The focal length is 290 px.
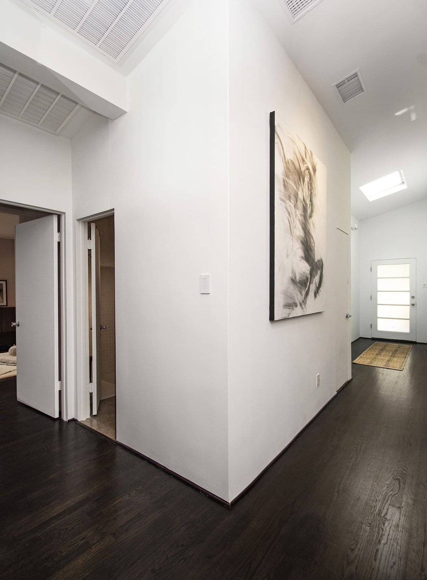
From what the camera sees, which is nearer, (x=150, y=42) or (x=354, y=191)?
(x=150, y=42)

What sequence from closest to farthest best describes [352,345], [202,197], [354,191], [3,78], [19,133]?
[202,197], [3,78], [19,133], [354,191], [352,345]

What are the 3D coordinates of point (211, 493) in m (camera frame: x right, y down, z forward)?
(-0.01, 1.26, 1.83)

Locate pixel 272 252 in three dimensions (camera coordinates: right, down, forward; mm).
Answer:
(421, -265, 2090)

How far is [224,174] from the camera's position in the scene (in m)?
1.72

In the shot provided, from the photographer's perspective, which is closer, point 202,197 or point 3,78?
point 202,197

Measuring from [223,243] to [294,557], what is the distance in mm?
1648

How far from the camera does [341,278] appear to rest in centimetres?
387

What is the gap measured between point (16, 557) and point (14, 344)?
618 cm

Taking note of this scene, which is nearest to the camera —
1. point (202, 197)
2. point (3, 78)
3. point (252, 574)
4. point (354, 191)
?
point (252, 574)

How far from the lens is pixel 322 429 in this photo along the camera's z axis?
279 centimetres

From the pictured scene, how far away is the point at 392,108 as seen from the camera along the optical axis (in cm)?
327

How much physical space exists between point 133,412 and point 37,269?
1943mm

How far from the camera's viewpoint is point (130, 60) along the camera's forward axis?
89.3 inches

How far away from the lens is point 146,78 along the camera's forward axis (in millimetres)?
2227

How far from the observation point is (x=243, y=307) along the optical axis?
6.05 feet

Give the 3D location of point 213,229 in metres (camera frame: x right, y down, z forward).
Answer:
(0.00, -0.37, 1.78)

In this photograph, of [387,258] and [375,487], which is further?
[387,258]

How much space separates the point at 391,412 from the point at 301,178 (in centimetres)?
265

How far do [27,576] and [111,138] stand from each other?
2.89 metres

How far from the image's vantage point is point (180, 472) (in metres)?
2.01

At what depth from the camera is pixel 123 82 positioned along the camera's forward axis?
238 centimetres

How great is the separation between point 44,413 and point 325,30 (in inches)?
169
